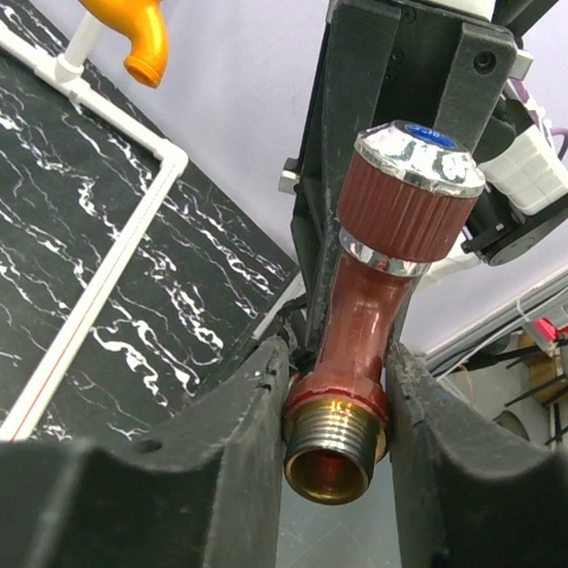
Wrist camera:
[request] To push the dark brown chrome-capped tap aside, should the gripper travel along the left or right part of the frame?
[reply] Right.
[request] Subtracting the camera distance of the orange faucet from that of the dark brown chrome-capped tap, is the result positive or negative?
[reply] Negative.
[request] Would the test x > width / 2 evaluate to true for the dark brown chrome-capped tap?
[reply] Yes.
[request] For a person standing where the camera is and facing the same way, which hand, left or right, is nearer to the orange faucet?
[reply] Left.
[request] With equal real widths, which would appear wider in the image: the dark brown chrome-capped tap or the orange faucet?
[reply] The dark brown chrome-capped tap.
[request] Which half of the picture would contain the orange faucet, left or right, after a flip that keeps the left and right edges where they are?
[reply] Left.
